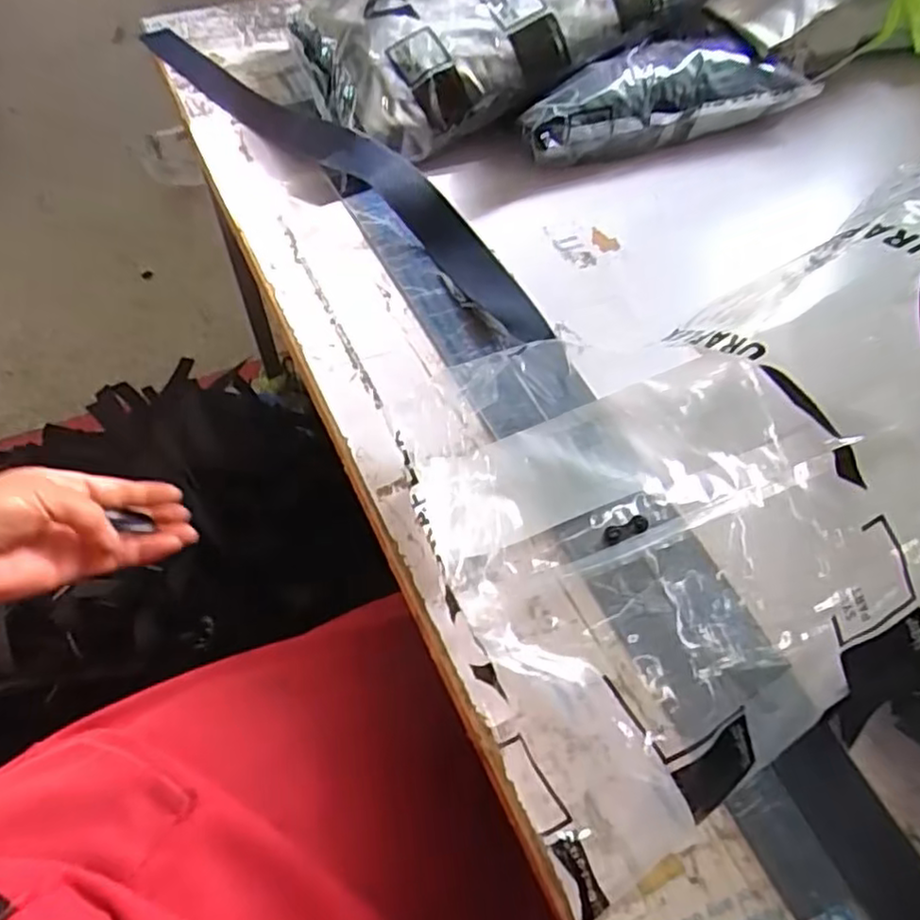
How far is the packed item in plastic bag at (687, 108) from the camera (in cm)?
61.8
